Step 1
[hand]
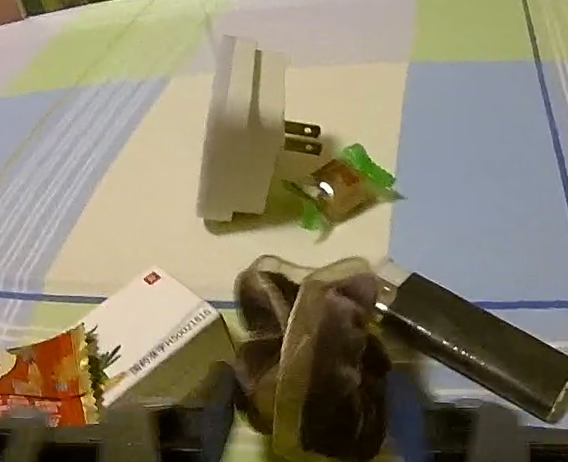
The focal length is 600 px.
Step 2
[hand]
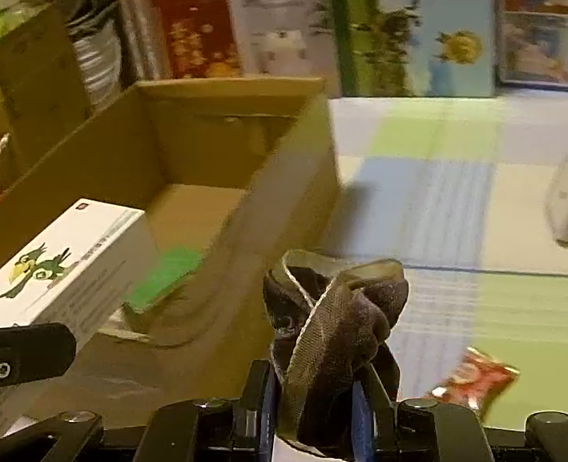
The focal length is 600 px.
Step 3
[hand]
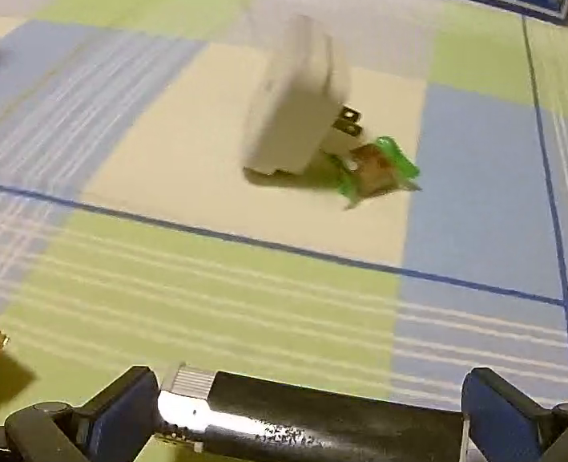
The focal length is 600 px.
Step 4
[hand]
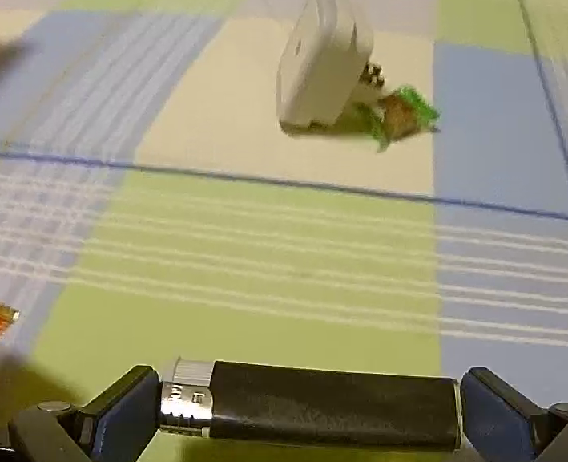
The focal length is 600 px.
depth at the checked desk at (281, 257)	24.8 centimeters.
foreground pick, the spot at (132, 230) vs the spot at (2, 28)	The spot at (132, 230).
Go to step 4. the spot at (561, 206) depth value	27.6 centimeters.
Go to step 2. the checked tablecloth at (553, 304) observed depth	45.0 centimeters.
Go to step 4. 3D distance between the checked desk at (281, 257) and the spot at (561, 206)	14.4 centimeters.
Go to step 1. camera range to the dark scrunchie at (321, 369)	12.9 centimeters.
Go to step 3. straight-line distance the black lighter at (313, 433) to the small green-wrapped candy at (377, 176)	17.1 centimeters.
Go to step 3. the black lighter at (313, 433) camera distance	13.1 centimeters.
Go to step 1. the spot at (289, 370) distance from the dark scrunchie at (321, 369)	0.7 centimeters.
